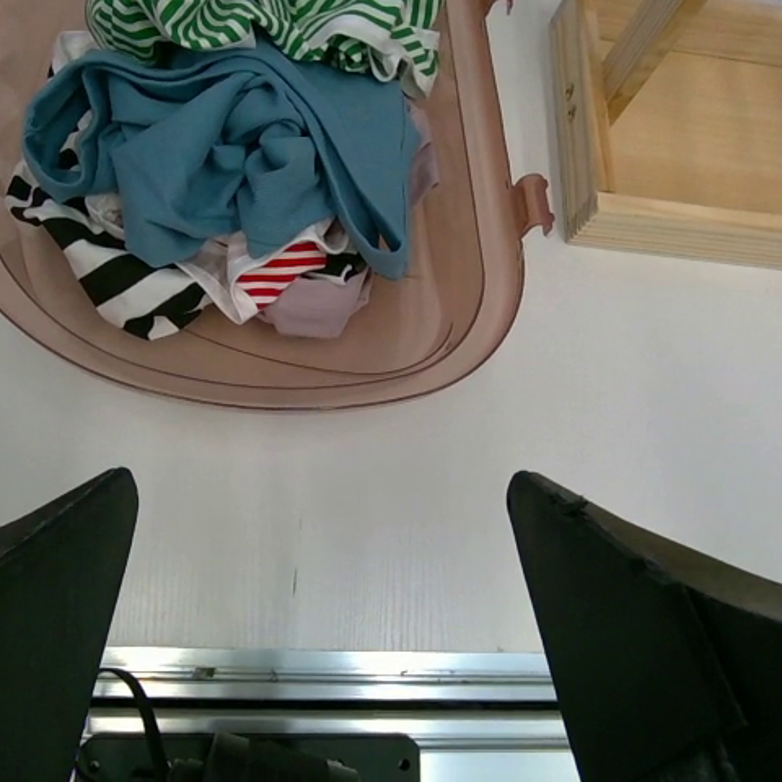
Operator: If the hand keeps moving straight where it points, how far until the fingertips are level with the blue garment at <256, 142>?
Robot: approx. 26.4 centimeters
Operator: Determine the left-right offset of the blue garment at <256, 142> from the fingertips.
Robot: 4.6 centimeters to the left
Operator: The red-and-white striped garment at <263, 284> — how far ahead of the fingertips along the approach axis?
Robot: approx. 22.0 centimeters
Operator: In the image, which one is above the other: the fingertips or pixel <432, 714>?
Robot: the fingertips
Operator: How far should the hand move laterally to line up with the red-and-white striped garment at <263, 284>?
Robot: 4.4 centimeters to the left
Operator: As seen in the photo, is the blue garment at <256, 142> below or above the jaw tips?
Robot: above
